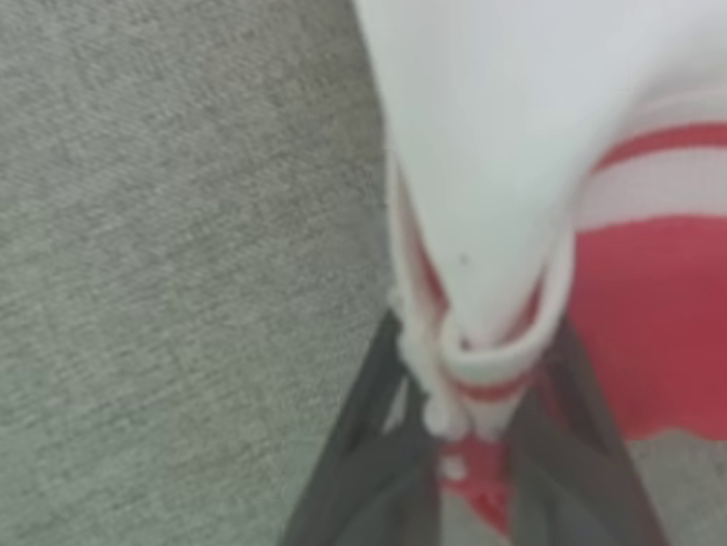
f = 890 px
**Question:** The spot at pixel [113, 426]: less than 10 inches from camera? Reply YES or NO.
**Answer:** YES

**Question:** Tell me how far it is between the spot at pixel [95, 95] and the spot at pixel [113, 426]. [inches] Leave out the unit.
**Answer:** 1.9

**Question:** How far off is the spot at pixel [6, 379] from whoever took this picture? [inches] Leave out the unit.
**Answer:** 5.4

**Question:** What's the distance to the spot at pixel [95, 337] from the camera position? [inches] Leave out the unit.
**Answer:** 5.4

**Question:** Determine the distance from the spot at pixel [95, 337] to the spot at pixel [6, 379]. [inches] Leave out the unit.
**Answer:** 0.5

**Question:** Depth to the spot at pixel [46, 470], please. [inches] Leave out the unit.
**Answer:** 5.4

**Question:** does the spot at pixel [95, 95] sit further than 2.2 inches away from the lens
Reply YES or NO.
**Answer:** YES

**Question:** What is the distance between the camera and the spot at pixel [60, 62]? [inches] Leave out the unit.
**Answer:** 5.4

